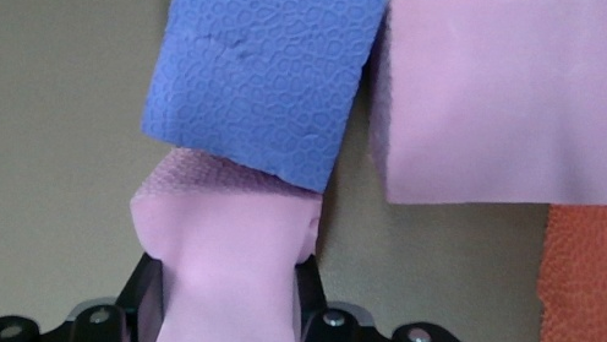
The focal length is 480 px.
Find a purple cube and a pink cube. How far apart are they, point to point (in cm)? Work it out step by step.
Purple cube: at (261, 68), depth ≈ 13.6 cm
Pink cube: at (225, 286), depth ≈ 14.2 cm
Gap in the image plane ≈ 6.6 cm
Depth gap = 14.2 − 13.6 = 0.6 cm
Distance = √(gap in the image plane² + depth gap²) = √(6.6² + 0.6²) = 6.6 cm
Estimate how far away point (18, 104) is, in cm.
21.2
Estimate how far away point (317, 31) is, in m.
0.132
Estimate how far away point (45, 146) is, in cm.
21.3
